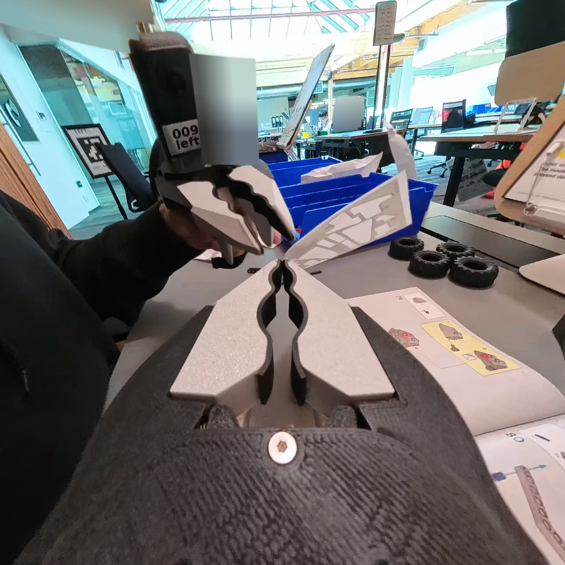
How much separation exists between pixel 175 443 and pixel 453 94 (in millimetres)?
6878

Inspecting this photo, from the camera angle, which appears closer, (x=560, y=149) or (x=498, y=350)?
(x=498, y=350)

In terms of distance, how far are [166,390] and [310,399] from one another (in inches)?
1.65

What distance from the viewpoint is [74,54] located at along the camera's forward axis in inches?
153.88

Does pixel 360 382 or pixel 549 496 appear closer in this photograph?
pixel 360 382

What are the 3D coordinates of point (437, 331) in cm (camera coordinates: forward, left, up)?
(28.1, -18.3, -5.8)

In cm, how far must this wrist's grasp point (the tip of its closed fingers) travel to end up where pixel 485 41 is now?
740.4

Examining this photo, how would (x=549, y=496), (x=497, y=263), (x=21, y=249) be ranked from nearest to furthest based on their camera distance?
(x=549, y=496), (x=21, y=249), (x=497, y=263)

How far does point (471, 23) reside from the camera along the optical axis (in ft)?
15.07

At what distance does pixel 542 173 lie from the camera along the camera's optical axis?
1.002 ft

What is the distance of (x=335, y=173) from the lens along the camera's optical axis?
0.61 metres

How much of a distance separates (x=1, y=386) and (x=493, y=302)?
492 millimetres

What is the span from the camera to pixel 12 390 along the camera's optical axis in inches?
6.17

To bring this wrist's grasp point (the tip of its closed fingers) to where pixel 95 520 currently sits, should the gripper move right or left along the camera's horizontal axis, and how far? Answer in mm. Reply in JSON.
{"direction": "left", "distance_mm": 32}

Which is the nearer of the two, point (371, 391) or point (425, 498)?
point (425, 498)

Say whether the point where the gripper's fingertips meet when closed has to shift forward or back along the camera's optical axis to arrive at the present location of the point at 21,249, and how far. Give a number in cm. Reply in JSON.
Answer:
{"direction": "forward", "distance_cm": 5.5}

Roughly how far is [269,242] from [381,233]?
0.11 metres

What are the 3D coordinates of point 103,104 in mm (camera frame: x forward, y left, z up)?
(4536, 3421, 3410)

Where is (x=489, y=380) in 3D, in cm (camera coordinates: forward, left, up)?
(21.3, -18.6, -8.8)

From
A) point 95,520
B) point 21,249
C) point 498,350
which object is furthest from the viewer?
point 498,350

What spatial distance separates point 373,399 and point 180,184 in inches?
8.05

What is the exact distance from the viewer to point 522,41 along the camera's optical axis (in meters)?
1.25

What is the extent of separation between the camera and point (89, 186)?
13.944ft

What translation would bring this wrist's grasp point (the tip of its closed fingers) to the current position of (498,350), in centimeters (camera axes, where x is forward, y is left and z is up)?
(9.1, -22.2, -8.4)

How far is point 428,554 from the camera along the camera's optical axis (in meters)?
0.04

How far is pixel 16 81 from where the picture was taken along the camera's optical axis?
325.3 cm

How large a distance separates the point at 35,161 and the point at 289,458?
4920 mm
